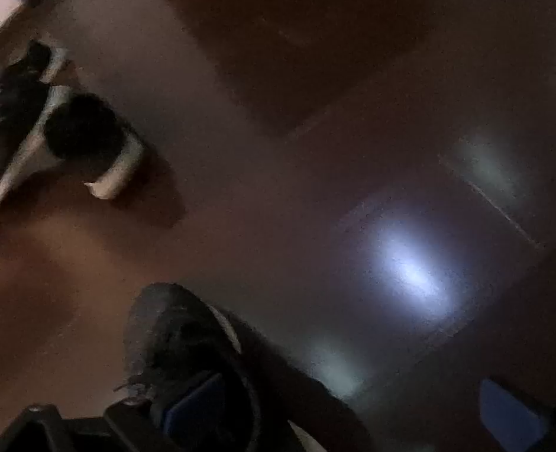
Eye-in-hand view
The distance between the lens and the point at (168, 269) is 42.4 centimeters.
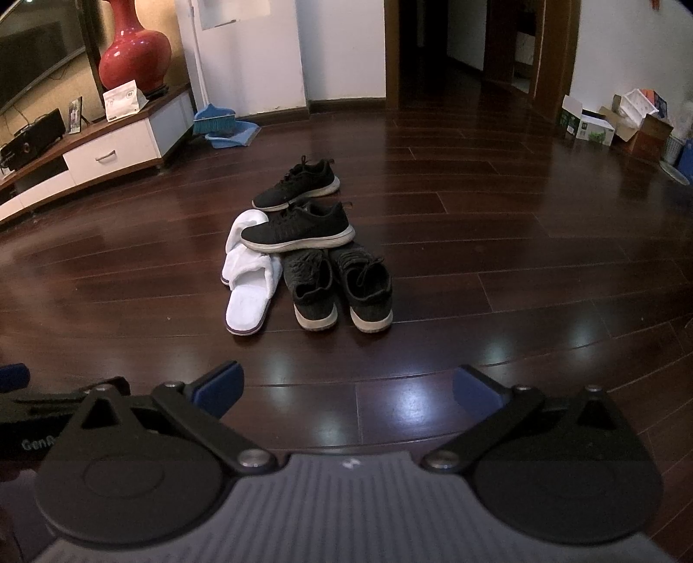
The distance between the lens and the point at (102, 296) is 69.7 centimeters.
